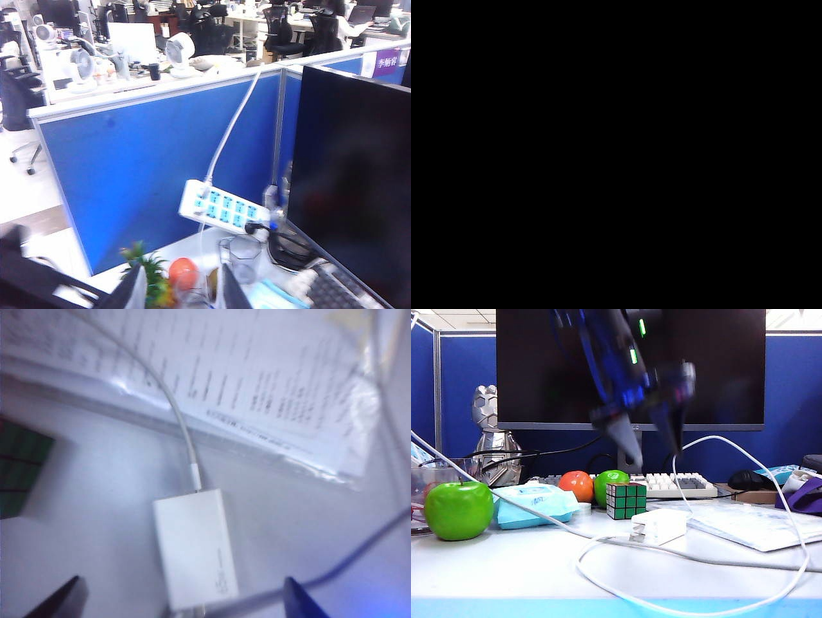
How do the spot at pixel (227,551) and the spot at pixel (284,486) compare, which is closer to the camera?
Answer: spot at pixel (227,551)
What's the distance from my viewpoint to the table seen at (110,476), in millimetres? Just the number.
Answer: 205
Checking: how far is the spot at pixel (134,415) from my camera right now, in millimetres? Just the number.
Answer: 203
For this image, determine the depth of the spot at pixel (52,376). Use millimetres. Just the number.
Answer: 196
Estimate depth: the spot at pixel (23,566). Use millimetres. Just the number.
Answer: 201
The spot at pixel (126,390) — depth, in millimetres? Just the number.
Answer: 198
